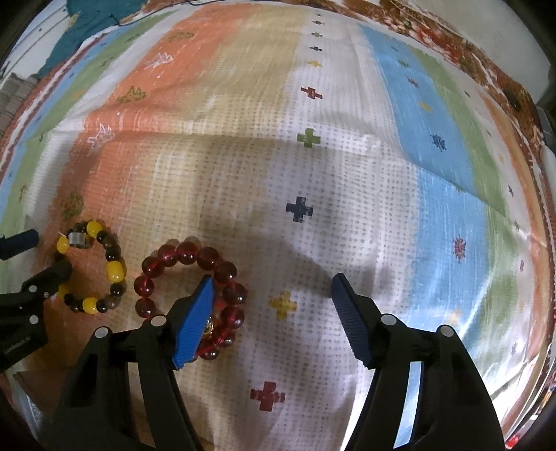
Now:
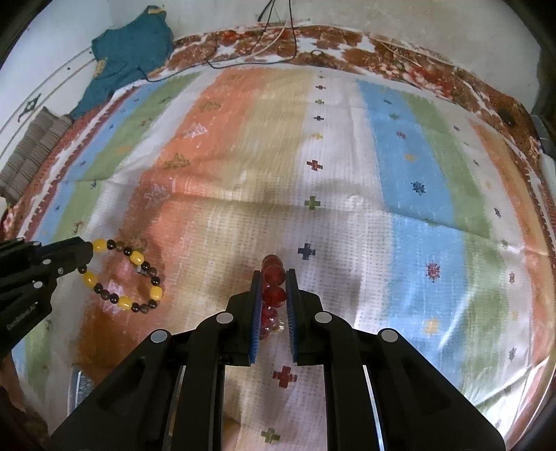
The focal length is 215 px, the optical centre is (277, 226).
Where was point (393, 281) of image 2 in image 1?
[419, 259]
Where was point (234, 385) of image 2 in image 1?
[199, 402]
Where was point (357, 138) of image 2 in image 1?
[363, 73]
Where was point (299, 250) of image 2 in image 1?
[288, 208]
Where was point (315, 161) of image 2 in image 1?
[311, 89]
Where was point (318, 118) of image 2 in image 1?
[315, 48]
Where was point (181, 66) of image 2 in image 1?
[157, 7]
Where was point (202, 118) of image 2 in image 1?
[169, 47]
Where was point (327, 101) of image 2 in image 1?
[326, 35]
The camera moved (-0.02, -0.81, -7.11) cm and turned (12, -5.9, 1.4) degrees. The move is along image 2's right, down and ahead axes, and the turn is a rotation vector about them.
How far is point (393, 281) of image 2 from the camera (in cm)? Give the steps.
In image 1: (419, 259)
Lens distortion: too large to triangulate
Estimated depth ~ 17.6 cm
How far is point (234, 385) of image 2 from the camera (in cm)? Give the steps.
In image 1: (199, 402)
Lens distortion: too large to triangulate
Estimated depth ~ 14.1 cm
